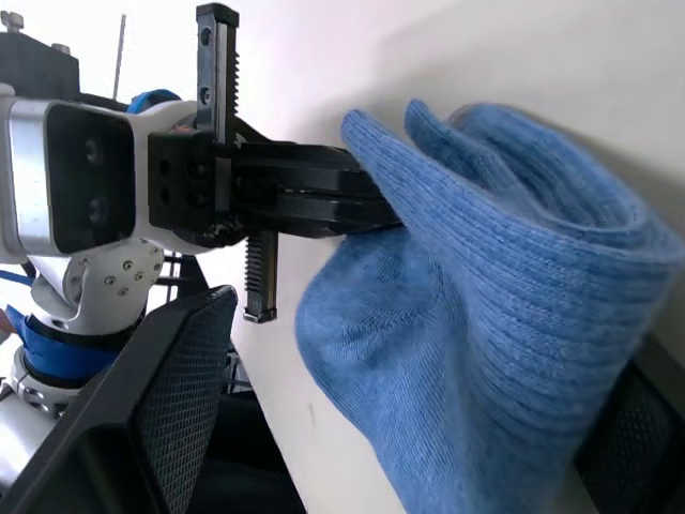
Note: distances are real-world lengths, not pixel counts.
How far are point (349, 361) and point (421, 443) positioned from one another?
0.125 ft

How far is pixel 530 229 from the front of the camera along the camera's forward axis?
6.2cm

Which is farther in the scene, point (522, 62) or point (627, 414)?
point (522, 62)

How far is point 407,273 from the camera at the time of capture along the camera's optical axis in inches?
4.92

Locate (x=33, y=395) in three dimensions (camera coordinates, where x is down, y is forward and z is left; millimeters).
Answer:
(91, 266, 199)

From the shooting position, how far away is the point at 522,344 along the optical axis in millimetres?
66

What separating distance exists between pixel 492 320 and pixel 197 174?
0.366 feet

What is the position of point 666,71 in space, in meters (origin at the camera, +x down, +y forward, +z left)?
(-0.036, 0.082, -0.064)

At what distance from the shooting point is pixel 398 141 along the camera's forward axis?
9.3cm

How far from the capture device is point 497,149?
103mm

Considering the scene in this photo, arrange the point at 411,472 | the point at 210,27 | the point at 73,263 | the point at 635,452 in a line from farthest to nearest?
1. the point at 73,263
2. the point at 210,27
3. the point at 411,472
4. the point at 635,452

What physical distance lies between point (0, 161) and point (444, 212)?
4.67 inches

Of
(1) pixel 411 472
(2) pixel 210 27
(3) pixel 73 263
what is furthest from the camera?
(3) pixel 73 263

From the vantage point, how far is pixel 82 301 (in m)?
0.23

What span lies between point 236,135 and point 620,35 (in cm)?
11.9

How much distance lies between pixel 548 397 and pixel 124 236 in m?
0.14

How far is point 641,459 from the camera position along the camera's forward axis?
6.2 cm

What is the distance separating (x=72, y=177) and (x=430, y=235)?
0.329 feet

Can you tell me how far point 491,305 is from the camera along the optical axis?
7.0 cm

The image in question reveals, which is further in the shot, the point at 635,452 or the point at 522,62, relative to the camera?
the point at 522,62

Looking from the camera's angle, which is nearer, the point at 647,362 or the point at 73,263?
the point at 647,362

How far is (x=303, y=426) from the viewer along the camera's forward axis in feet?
0.68

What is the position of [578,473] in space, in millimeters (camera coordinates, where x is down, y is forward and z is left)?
(39, 73, -42)
